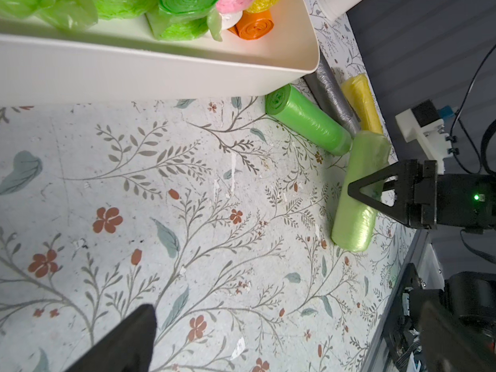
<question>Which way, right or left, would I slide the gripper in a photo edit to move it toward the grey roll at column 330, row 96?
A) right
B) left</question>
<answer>A</answer>
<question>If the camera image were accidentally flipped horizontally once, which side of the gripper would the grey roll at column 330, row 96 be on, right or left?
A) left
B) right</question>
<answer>A</answer>
